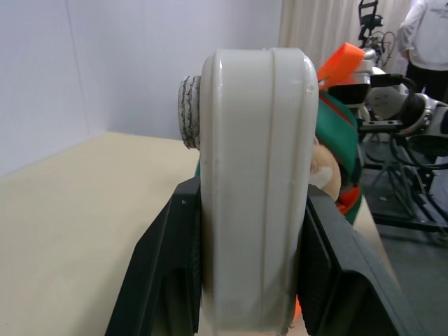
> The spot at (249, 110) and the white box located at (255, 175): distance? (in m) Just the number.
0.015
> If I'm looking through this camera, how far away is the white box located at (255, 175)? (in m) Just the number.
0.065
> How far does the camera sit from the spot at (356, 234)? (in m) Just the number.
0.061
> At what distance from the camera does the spot at (250, 208) appear? (in m) Just the number.
0.066
> how far between the spot at (299, 270) and the spot at (356, 234)
(in m) Just the number.
0.019
> what depth is the spot at (359, 238) at
(in m) Just the number.
0.060
> Compute the depth of the spot at (249, 110) in camera coordinates. (in m) Just the number.
0.064
> How far away does the spot at (252, 264) sit from the point where this was shot? (in m) Just the number.
0.069
